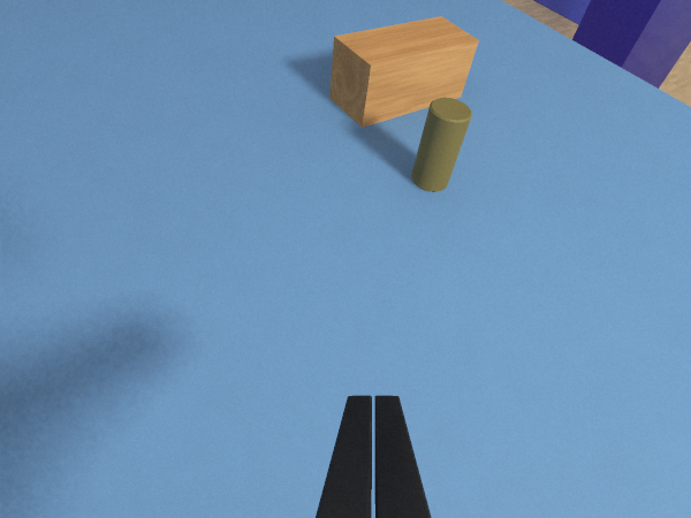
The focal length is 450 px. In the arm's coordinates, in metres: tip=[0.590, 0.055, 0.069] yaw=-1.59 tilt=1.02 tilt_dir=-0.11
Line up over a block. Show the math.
Block: at (400, 68)
Spot straight below the gripper: (338, 504)
Error right in the picture ≈ 0.025 m
Error up in the picture ≈ 0.268 m
Picture right, in the arm's axes = (cos(yaw), sin(yaw)) = (cos(-1.59), sin(-1.59)) = (-0.019, -1.000)
Picture up, in the arm's axes = (-sin(yaw), cos(yaw)) = (1.000, -0.019)
Move = error right · picture right + error up · picture up = 0.025 · (-0.019, -1.000) + 0.268 · (1.000, -0.019) = (0.268, -0.030) m
Goal = tip + move = (0.590, 0.055) + (0.268, -0.030) = (0.858, 0.025) m
Length of the move = √(0.268² + (-0.030)²) = 0.270 m
Already lined up (within 0.02 m)? 0.270 ≥ 0.02, so no
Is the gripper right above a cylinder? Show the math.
Cylinder: at (440, 143)
Spot straight below the gripper: (338, 504)
Error right in the picture ≈ 0.047 m
Error up in the picture ≈ 0.188 m
Picture right, in the arm's axes = (cos(yaw), sin(yaw)) = (cos(-1.59), sin(-1.59)) = (-0.019, -1.000)
Picture up, in the arm's axes = (-sin(yaw), cos(yaw)) = (1.000, -0.019)
Move = error right · picture right + error up · picture up = 0.047 · (-0.019, -1.000) + 0.188 · (1.000, -0.019) = (0.187, -0.051) m
Goal = tip + move = (0.590, 0.055) + (0.187, -0.051) = (0.777, 0.004) m
Length of the move = √(0.187² + (-0.051)²) = 0.194 m
Lined up (within 0.02 m)? 0.194 ≥ 0.02, so no
